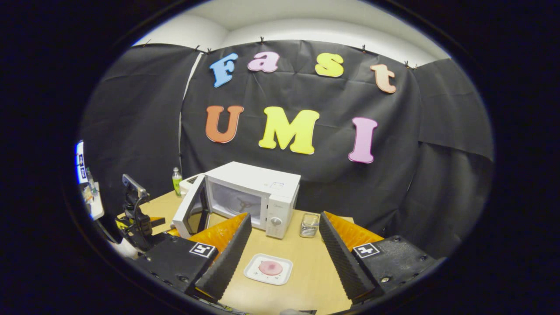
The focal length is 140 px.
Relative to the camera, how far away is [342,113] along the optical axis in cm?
75.4

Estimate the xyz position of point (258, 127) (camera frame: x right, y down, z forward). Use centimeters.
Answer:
(-15.1, -25.1, 87.3)

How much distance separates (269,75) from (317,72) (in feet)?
1.086

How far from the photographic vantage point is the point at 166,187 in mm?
845

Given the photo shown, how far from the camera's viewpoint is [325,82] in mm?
733

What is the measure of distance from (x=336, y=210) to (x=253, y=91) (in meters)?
1.095

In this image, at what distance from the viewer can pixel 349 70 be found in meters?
0.665

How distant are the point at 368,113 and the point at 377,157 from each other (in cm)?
31.9

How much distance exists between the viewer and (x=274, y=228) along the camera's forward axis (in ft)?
1.660

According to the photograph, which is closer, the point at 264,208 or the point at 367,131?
the point at 264,208

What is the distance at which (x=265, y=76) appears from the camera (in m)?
0.797

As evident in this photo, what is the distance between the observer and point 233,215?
590 mm

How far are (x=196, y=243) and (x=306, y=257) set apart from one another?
539mm

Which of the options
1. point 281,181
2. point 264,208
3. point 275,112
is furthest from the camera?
point 275,112

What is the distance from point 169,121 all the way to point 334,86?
131.0 cm

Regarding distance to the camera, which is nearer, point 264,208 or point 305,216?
point 264,208

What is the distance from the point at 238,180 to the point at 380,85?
107.9cm

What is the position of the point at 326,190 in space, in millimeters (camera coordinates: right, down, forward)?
(291, 218, 854)

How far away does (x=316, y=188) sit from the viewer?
2.846 ft

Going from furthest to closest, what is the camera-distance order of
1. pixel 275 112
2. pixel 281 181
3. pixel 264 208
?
pixel 275 112, pixel 281 181, pixel 264 208

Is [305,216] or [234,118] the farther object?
[234,118]

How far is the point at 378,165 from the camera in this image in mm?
736

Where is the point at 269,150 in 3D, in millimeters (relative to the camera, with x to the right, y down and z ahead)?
(-79, -80, 899)
